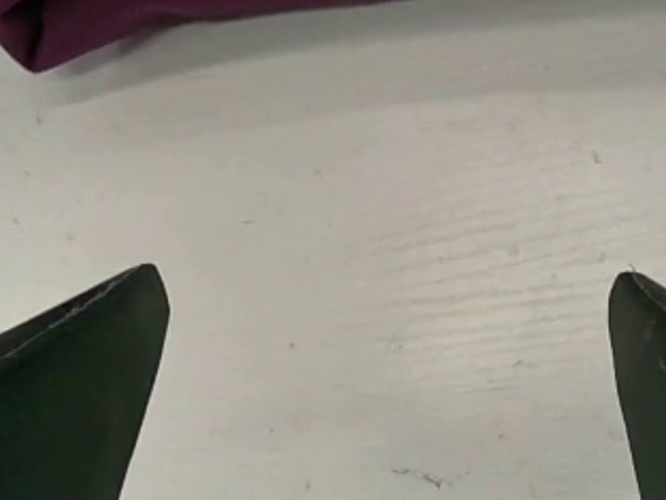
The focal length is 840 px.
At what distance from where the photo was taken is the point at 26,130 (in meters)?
0.32

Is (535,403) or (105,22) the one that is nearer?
(535,403)

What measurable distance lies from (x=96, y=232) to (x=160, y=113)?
0.156ft

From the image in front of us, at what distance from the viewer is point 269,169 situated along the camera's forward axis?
28.9 cm

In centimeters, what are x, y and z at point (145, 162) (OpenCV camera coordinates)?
(-6.6, -3.1, 30.3)

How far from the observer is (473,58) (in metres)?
0.28

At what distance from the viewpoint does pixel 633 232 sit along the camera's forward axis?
251 mm

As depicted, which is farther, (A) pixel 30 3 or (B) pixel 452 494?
(A) pixel 30 3

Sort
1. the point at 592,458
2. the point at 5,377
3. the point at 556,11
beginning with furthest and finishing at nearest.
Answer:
the point at 556,11, the point at 592,458, the point at 5,377

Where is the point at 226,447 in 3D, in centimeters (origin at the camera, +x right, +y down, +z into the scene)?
(-3.3, 6.3, 27.4)

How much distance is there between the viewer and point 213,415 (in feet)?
0.91

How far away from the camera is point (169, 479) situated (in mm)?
277

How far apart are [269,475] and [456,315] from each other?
0.08 metres

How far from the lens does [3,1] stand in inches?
10.62

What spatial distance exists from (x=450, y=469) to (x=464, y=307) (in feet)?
0.16

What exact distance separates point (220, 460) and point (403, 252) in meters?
0.09

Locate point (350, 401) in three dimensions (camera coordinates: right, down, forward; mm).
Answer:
(6, 47, 266)

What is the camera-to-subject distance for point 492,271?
0.26m

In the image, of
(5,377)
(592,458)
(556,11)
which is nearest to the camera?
(5,377)

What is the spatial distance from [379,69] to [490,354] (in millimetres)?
104

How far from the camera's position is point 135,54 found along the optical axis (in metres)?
0.31

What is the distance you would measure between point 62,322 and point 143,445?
17.3cm

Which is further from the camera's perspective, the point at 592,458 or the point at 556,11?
the point at 556,11
